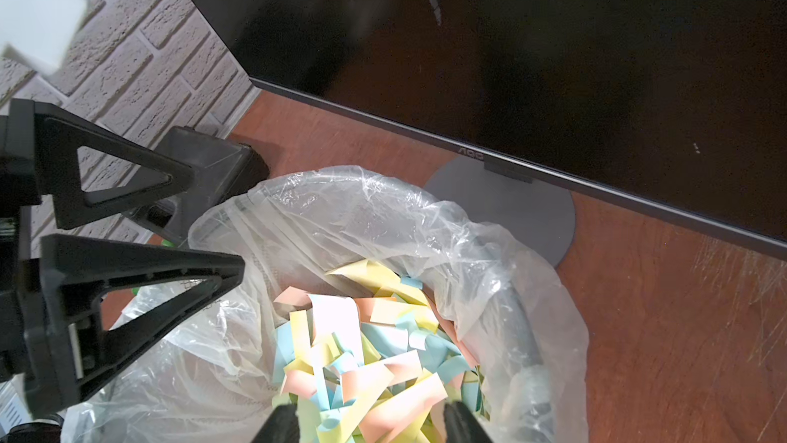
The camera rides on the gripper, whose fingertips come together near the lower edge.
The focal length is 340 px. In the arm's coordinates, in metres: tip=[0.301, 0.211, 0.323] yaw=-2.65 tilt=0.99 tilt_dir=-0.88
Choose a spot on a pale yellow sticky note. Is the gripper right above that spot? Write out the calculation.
Pale yellow sticky note: at (335, 430)
Spot straight below the gripper: (456, 427)
Error right in the picture ≈ -0.073 m
Error up in the picture ≈ -0.003 m
Picture right, in the arm's axes = (cos(yaw), sin(yaw)) = (cos(-2.65), sin(-2.65)) = (-0.882, -0.472)
Picture up, in the arm's axes = (-sin(yaw), cos(yaw)) = (0.472, -0.882)
Move = error right * picture right + error up * picture up = -0.073 * (-0.882, -0.472) + (-0.003) * (0.472, -0.882) = (0.063, 0.037) m
New position = tip + move = (0.301, 0.211) + (0.063, 0.037) = (0.364, 0.248) m
Distance to move = sqrt(0.063^2 + 0.037^2) = 0.073 m
Lined up (within 0.02 m)? 0.073 >= 0.02, so no
